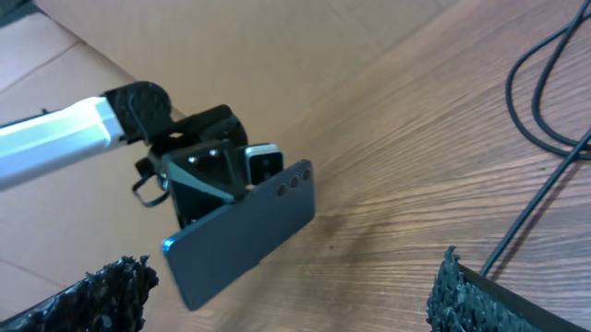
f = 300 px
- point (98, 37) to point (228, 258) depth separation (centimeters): 64.3
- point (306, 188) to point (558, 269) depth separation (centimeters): 11.1
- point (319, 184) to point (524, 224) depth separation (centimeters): 28.2
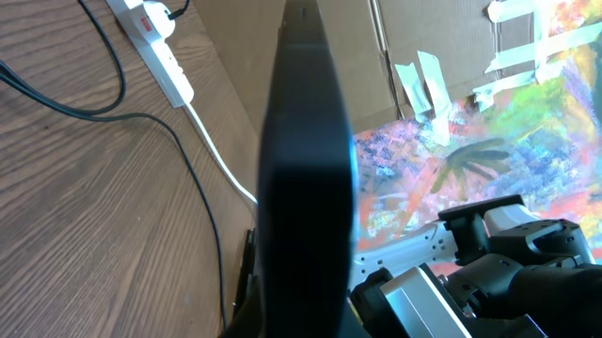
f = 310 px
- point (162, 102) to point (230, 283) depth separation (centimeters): 39.8
